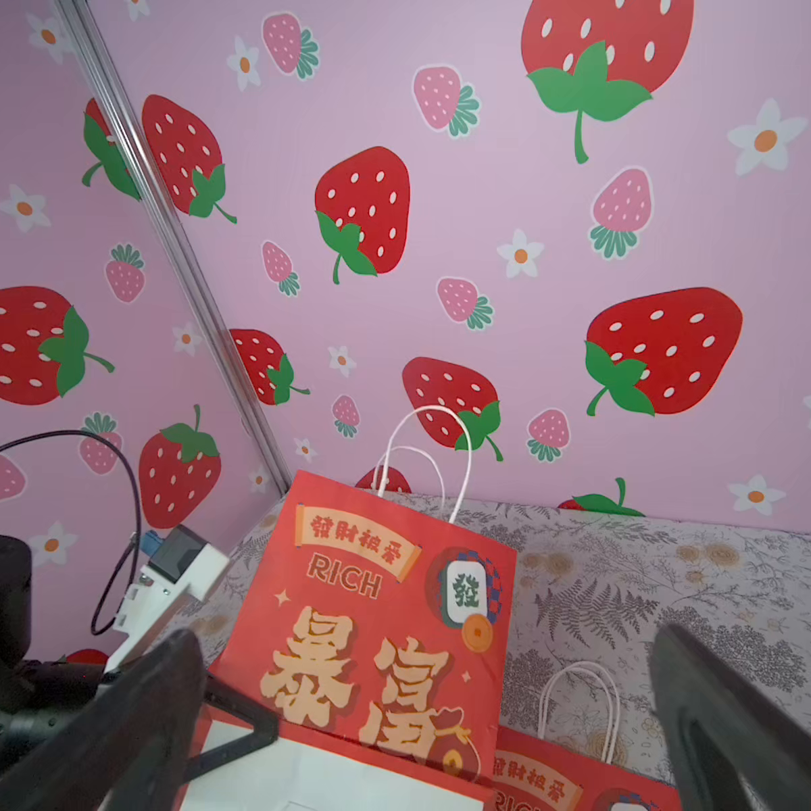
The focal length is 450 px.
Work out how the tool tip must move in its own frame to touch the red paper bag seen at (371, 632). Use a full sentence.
You'd move 4.1 cm to the left, 20.7 cm down and 16.6 cm forward.
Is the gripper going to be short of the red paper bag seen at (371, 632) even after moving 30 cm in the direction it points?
No.
